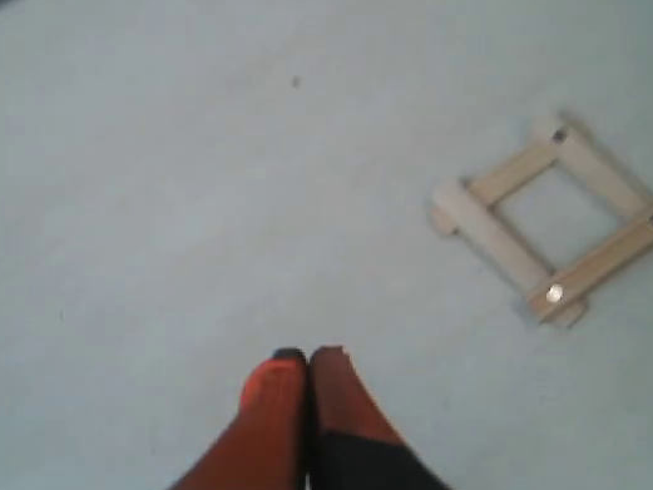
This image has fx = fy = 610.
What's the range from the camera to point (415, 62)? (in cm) Its depth is about 44.0 centimetres.
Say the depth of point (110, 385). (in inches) Depth: 15.3 inches.
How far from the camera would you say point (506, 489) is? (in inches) 13.8 inches or so.
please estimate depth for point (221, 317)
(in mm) The camera is 397 millimetres from point (221, 317).
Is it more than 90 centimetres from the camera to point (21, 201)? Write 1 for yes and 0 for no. 0
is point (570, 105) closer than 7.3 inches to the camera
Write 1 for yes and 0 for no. 0
